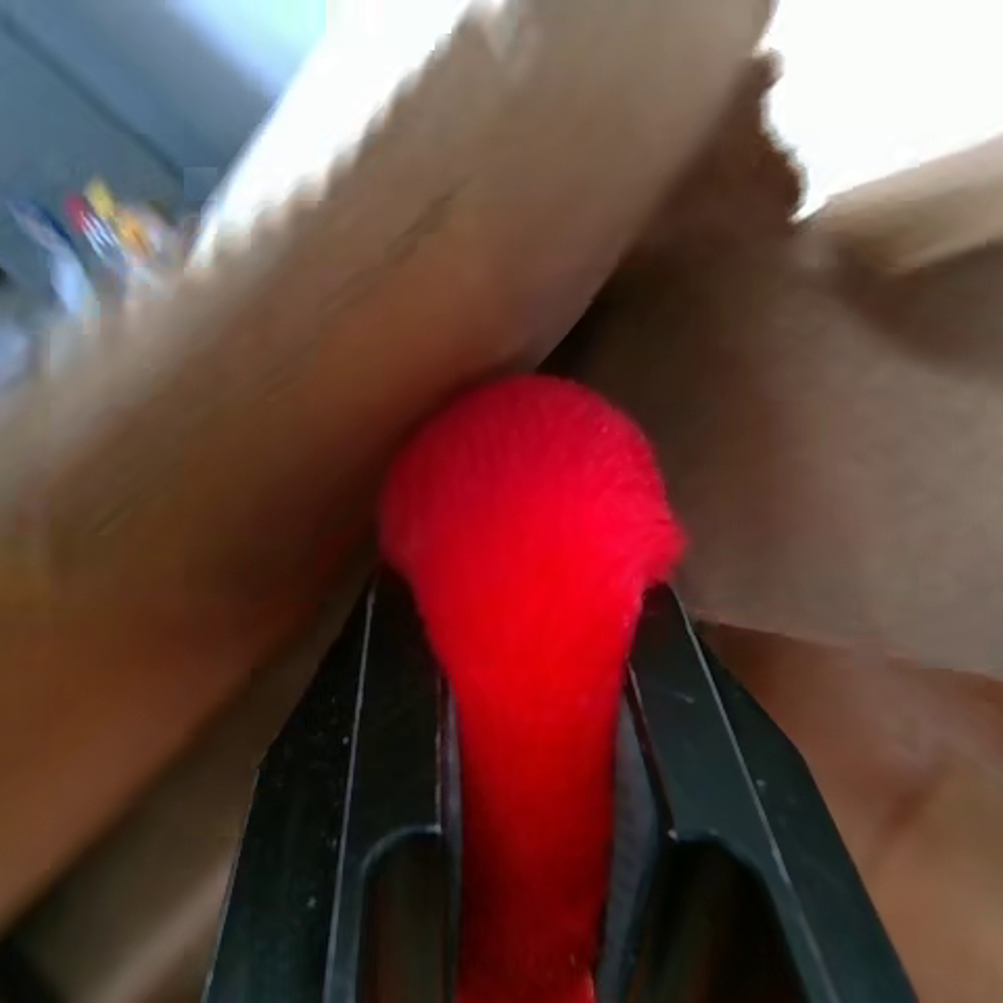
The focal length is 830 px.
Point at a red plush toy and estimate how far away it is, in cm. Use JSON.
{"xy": [533, 544], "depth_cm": 6.8}
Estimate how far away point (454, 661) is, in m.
0.07
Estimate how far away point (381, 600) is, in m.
0.07
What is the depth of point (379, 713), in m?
0.06
